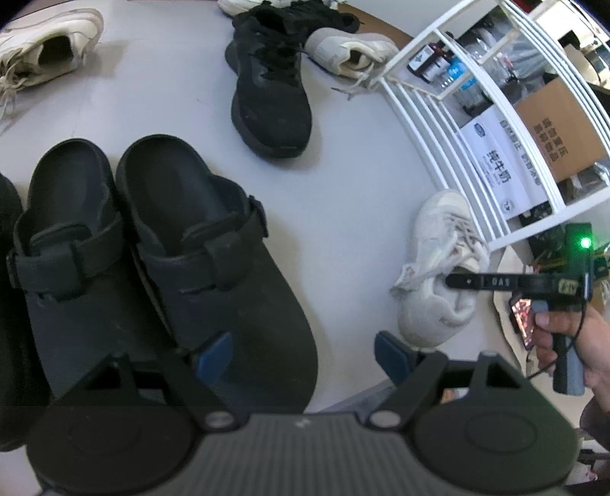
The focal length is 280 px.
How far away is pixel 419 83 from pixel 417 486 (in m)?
0.97

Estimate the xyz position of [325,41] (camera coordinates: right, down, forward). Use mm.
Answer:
(39, -419, 394)

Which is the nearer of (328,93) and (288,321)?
(288,321)

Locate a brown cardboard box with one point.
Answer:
(559, 130)

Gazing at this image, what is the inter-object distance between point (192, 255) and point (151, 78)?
1.073 ft

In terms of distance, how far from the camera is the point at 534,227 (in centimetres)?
32.5

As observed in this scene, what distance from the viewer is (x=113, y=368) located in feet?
0.26

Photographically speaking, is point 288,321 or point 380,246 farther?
point 380,246

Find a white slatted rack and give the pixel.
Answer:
(450, 126)

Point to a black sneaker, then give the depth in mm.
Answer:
(271, 99), 283 mm

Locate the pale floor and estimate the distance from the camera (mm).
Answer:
(344, 198), 368 mm

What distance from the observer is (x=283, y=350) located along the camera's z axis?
0.686ft

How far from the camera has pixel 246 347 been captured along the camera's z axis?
19.3 centimetres

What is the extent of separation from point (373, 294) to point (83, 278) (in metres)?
0.30

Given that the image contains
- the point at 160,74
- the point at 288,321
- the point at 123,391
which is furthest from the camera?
the point at 160,74

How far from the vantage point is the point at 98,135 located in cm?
23.7

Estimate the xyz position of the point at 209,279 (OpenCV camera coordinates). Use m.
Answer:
(-0.057, 0.006, 0.164)

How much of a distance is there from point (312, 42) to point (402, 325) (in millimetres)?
509

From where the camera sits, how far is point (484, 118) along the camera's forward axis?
560mm

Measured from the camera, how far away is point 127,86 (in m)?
0.27

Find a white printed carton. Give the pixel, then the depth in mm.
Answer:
(499, 163), 589 mm

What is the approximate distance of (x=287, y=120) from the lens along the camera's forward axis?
0.957 feet
